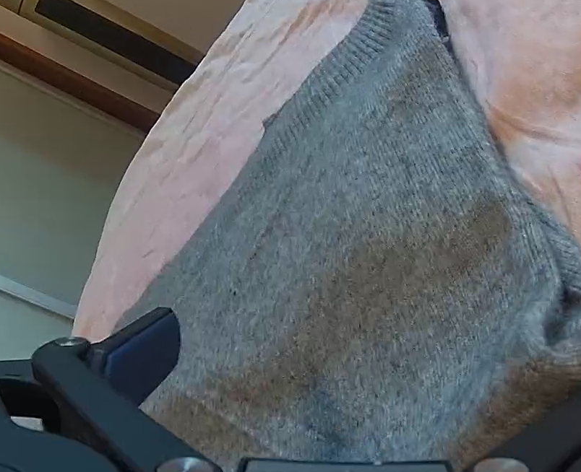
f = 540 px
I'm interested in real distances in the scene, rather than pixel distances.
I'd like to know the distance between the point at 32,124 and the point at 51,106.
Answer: 11 cm
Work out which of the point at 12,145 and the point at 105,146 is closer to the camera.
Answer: the point at 12,145
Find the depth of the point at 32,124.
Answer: 136 cm
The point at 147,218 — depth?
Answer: 60 cm
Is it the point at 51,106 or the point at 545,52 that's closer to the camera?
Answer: the point at 545,52
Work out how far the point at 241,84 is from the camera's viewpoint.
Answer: 49 cm
